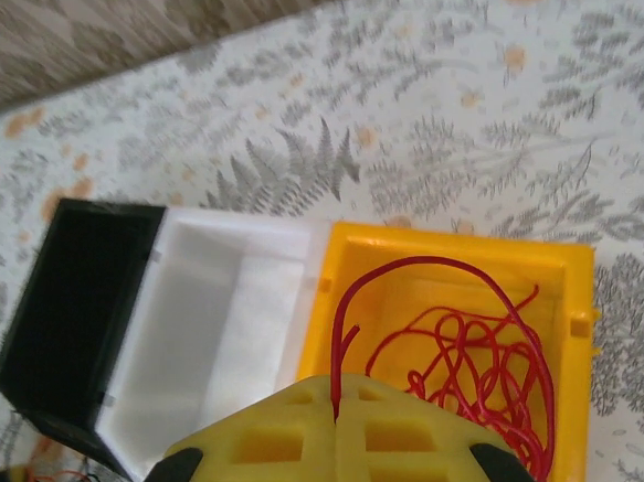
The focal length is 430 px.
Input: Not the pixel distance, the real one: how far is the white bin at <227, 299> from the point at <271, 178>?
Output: 0.104 m
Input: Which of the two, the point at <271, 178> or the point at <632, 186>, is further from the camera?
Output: the point at <271, 178>
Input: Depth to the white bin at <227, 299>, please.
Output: 0.327 m
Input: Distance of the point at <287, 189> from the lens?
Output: 0.345 m
